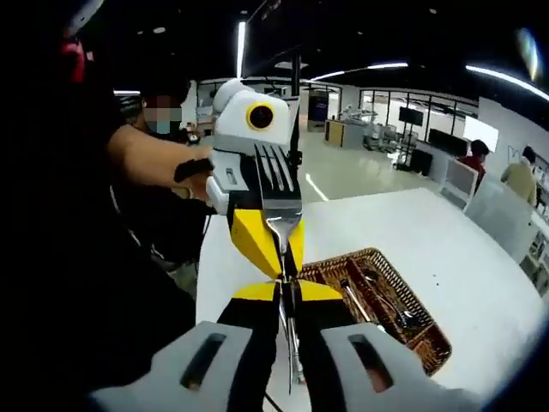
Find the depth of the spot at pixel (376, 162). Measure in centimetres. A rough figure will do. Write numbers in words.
Four hundred fifteen centimetres

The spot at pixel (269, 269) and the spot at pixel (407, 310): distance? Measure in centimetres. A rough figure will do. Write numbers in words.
Thirty-nine centimetres

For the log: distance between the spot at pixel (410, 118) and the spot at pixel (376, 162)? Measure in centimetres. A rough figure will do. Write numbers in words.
One hundred fifty centimetres

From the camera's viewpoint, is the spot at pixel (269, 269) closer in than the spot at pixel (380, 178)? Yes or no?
Yes

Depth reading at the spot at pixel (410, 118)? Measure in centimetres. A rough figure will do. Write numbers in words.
Three hundred eleven centimetres

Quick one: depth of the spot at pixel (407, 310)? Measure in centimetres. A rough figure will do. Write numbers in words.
Twenty-eight centimetres

